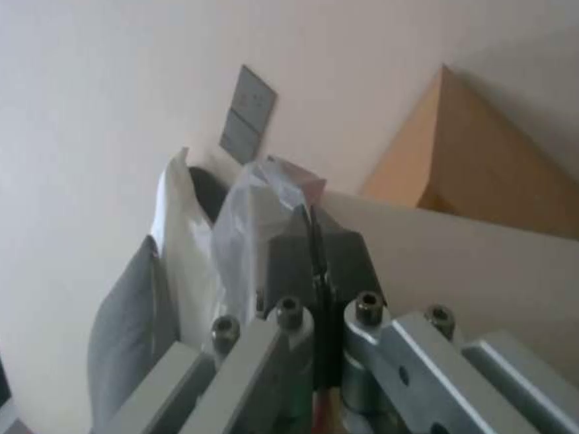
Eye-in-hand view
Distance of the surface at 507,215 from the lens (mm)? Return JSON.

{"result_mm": 346}

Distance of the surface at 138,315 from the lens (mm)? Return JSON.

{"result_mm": 518}

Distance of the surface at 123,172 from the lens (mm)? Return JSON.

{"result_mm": 954}

